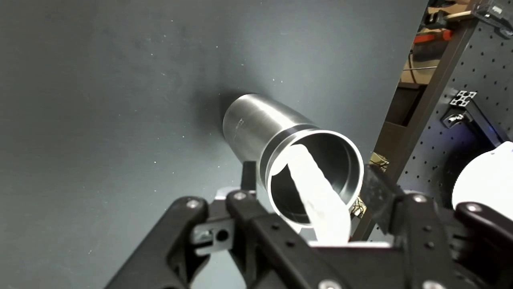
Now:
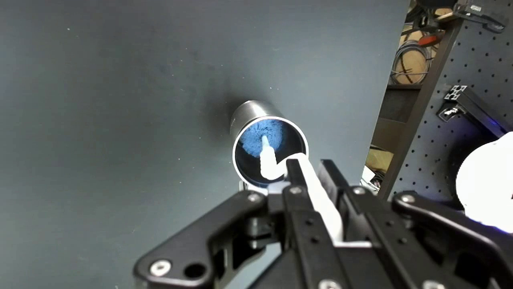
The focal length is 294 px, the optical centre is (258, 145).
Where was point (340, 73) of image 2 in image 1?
[352, 68]
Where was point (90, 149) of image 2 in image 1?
[29, 148]
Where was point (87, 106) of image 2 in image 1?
[26, 88]
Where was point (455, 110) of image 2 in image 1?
[461, 117]
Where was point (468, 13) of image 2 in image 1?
[488, 14]
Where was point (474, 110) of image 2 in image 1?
[478, 118]
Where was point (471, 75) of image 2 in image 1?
[477, 81]
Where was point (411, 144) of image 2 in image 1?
[413, 150]
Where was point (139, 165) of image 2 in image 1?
[101, 169]
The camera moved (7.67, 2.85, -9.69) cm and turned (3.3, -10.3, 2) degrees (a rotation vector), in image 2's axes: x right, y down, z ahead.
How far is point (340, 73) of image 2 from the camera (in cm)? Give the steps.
Same point in image 1: (352, 68)
Lens distortion: small
With the camera's turn undone = (352, 68) rotated by (-3.3, 10.3, -2) degrees = (410, 76)
Shift in x = 410 - 340 = 70 px
Pixels from centre = 410 - 258 = 152 px
Depth = (focal length * move right - pixels from centre * move ahead) / shift = (294 * 7.67 - 152 * (-9.69)) / 70 = (2254.98 - (-1472.88)) / 70 = 3727.86 / 70 = 53.3 cm
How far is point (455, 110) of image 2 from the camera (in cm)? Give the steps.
Same point in image 1: (461, 117)
Lens distortion: small
With the camera's turn undone = (461, 117) rotated by (-3.3, 10.3, -2) degrees = (549, 122)
Shift in x = 549 - 455 = 94 px
Pixels from centre = 549 - 258 = 291 px
Depth = (focal length * move right - pixels from centre * move ahead) / shift = (294 * 7.67 - 291 * (-9.69)) / 94 = (2254.98 - (-2819.79)) / 94 = 5074.77 / 94 = 54.0 cm
